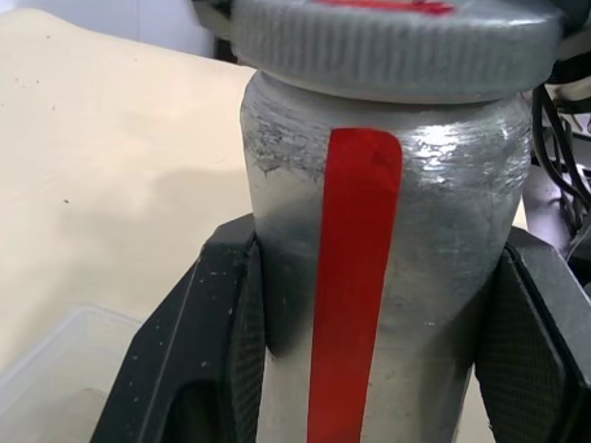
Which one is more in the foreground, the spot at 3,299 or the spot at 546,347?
The spot at 546,347 is nearer.

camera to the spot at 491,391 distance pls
0.079 m, roughly.

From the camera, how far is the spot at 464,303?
Its depth is about 0.074 m.

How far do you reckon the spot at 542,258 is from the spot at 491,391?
The distance is about 0.023 m.

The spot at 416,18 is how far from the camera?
About 0.055 m.

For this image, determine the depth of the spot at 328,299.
0.073 m or so.

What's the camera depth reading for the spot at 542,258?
0.073 m.

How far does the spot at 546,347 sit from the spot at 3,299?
0.295 m

